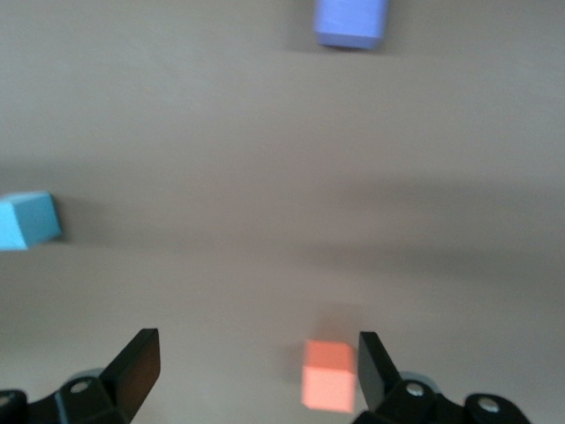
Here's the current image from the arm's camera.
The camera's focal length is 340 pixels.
Prompt: Distance-wise, which is closer to the fingertips: the purple block at (350, 23) or the blue block at (28, 220)?
Response: purple block

Prompt: Q: lateral offset of the orange block at (328, 375) from the end effector's fingertips. [inches]
Response: 2.8 to the right

Prompt: From this vantage point, how far off is the orange block at (328, 375) (inches)?
Response: 17.3

Prompt: Looking at this wrist-camera photo, should the end effector go up or down to be pointed right at the orange block at (328, 375)?
Response: down

